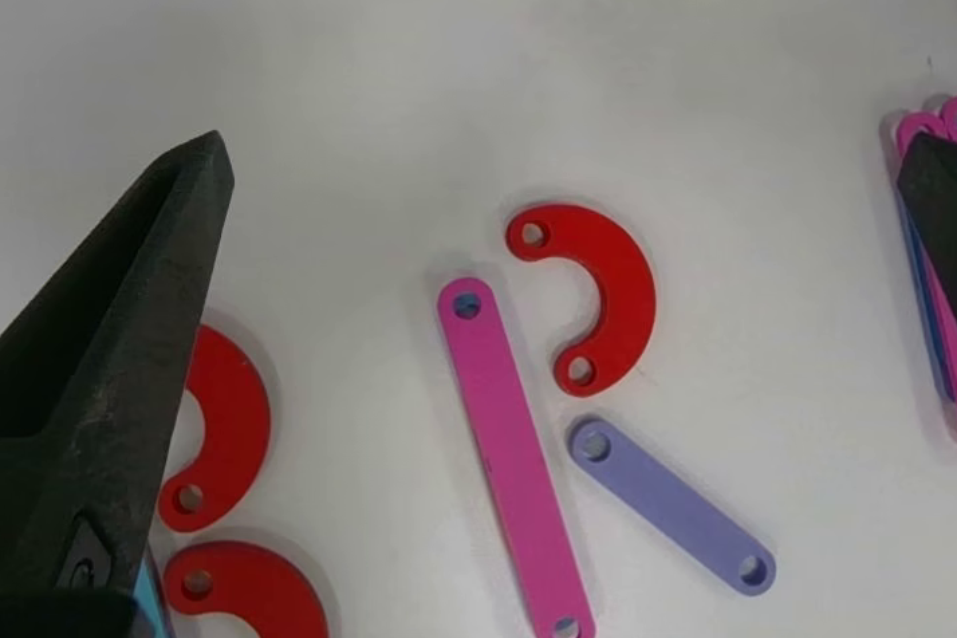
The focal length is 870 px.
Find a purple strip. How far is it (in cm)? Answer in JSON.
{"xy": [669, 503], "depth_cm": 30.0}
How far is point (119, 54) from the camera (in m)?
0.300
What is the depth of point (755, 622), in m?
0.304
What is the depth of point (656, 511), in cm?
29.9
